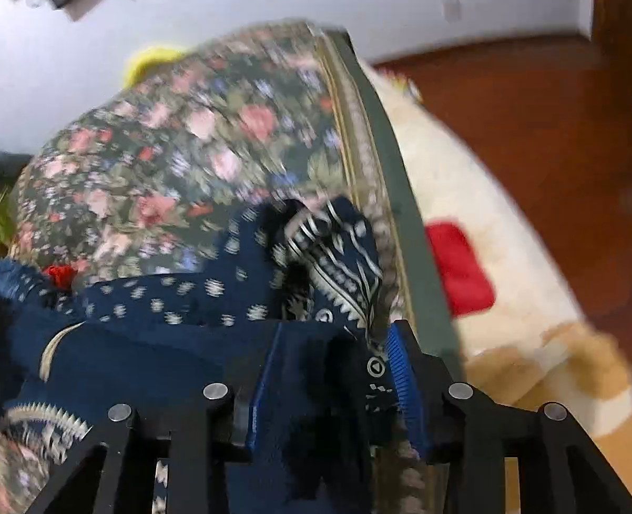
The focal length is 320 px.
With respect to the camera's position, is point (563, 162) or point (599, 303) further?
point (563, 162)

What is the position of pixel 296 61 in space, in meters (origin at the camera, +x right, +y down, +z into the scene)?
(-0.032, -0.290, 0.422)

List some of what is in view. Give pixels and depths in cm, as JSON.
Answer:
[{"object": "navy garment", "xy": [172, 323], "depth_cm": 19.1}]

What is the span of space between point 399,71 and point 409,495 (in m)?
1.426

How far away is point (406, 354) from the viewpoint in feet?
0.306

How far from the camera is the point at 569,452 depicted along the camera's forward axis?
1.84 inches

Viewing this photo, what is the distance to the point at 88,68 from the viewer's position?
924mm

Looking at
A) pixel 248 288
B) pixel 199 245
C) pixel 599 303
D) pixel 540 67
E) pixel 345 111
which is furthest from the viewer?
pixel 540 67

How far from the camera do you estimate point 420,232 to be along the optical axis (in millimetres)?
268

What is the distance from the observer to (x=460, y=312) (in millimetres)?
227

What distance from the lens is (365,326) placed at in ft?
0.664

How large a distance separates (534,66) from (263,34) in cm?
126.0

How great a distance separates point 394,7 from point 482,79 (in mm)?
466

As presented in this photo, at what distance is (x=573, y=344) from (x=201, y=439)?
0.712 ft

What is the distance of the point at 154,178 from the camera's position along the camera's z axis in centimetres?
37.1

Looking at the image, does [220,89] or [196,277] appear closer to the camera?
[196,277]

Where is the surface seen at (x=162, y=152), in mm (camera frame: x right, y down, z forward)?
(-205, -137, 382)

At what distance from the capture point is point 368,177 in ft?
1.051
